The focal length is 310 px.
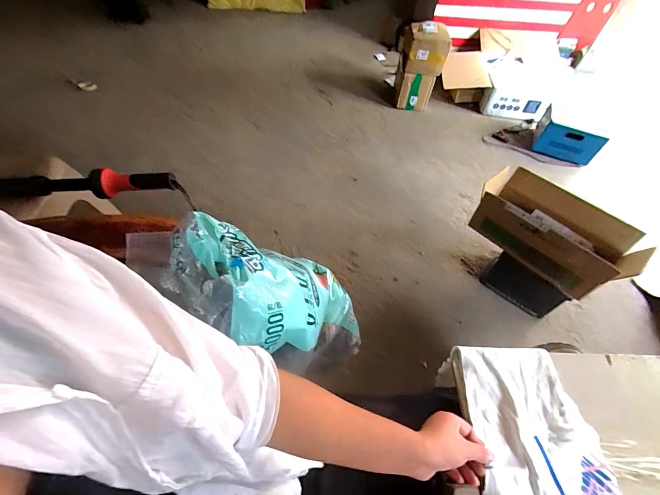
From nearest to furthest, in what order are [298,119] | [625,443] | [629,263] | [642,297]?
1. [625,443]
2. [629,263]
3. [642,297]
4. [298,119]

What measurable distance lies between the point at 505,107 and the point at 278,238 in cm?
141.4

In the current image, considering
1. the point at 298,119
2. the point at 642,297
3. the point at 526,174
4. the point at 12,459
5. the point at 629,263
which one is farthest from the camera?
the point at 298,119

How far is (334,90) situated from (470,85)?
2.491ft

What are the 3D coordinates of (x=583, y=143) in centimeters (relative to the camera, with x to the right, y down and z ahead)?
(113.5, -46.5, 138.6)

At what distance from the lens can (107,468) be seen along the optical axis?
20.0 cm

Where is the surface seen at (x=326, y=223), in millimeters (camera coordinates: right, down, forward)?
(-17, -99, 1288)

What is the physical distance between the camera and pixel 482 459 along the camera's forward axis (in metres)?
0.407

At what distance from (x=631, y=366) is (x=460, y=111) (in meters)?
1.544

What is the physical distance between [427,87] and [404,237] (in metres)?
0.916

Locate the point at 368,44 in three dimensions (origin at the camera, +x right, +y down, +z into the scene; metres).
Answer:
(0.284, -1.488, 2.271)

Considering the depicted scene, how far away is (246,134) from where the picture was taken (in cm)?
167.7

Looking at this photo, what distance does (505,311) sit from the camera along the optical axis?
105.4 centimetres

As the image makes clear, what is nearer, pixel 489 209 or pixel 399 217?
pixel 489 209

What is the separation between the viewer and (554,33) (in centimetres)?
171.1

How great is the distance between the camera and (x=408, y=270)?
3.762 ft

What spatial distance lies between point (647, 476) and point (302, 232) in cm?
107.4

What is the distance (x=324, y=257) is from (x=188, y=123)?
49.30 inches

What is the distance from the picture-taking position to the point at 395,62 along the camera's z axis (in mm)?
2042

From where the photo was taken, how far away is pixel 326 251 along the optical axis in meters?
1.212

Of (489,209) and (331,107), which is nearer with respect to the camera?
(489,209)

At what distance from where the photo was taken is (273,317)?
0.509m

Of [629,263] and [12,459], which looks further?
[629,263]
